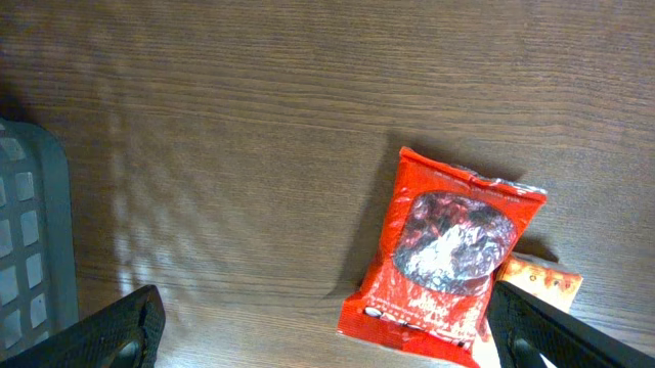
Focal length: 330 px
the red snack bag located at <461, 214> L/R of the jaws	right
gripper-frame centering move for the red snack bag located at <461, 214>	right: 9.8 centimeters, down: 5.6 centimeters
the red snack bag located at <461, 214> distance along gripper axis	14.1 centimeters
